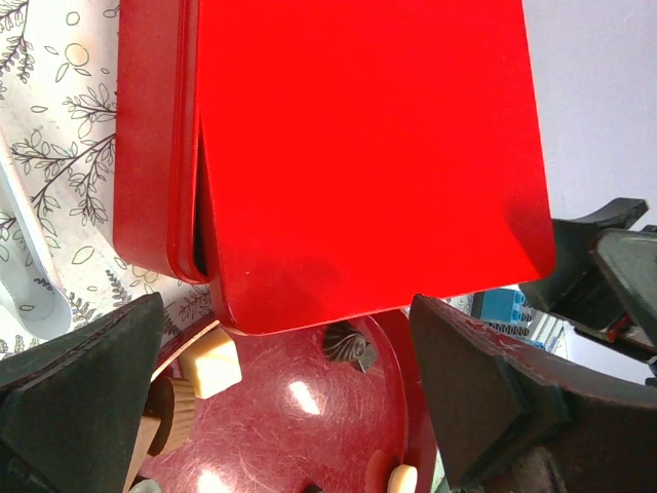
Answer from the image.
Looking at this photo, what's the depth of pixel 7,31?
A: 657 mm B: 154 mm C: 1356 mm D: 318 mm
B

Looking at this photo, what's the depth of the red box at 149,123?
A: 312 mm B: 160 mm C: 609 mm
B

Looking at this photo, what's the depth of pixel 236,38?
A: 58 mm B: 147 mm C: 92 mm
B

